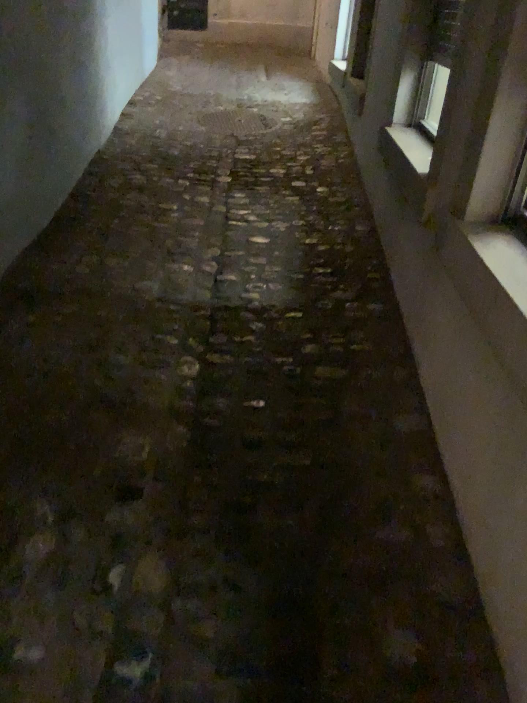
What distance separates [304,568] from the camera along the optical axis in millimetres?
1398

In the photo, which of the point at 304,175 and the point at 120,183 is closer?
the point at 120,183

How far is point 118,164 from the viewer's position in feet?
12.1

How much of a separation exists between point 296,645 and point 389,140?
2.23 metres

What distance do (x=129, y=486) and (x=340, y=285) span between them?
1343mm

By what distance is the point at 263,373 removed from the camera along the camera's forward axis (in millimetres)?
2023

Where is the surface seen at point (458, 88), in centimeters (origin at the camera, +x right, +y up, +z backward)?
(60, 78, -177)

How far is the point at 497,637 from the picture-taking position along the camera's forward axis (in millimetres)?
1229

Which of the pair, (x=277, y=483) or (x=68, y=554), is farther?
(x=277, y=483)

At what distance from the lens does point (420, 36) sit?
2.40m

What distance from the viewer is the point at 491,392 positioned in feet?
4.50

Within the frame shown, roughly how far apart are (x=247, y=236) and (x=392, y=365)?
47.3 inches

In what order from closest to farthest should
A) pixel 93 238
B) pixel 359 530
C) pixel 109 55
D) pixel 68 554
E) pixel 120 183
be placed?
pixel 68 554 → pixel 359 530 → pixel 93 238 → pixel 120 183 → pixel 109 55

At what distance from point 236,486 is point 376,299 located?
1.16 meters

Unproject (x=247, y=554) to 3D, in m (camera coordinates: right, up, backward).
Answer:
(-0.04, -0.52, -1.42)

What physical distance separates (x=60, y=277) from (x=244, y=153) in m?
2.09

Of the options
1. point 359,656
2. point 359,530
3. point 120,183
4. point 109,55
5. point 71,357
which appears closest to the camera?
point 359,656

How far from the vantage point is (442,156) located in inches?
75.9

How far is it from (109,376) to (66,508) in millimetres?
547

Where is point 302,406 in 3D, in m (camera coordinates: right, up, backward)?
(0.13, -0.20, -1.88)

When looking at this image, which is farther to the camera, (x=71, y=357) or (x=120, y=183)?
(x=120, y=183)

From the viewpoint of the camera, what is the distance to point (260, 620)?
128 centimetres

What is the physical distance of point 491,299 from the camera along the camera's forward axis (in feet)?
4.45
